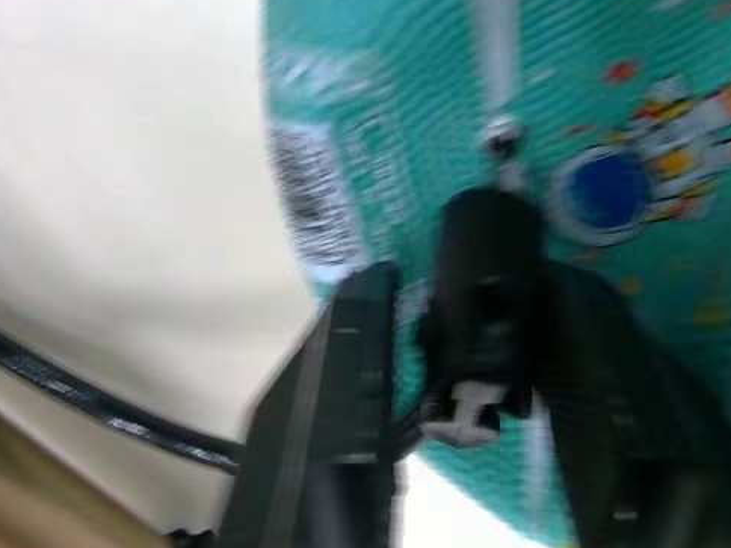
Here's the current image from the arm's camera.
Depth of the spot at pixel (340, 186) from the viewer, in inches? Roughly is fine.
4
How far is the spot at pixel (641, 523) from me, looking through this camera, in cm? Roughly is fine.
6
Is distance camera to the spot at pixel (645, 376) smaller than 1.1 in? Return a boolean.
False
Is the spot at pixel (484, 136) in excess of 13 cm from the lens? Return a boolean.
False
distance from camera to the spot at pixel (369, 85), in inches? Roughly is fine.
4
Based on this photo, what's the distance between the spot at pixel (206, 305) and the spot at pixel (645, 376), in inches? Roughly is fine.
5
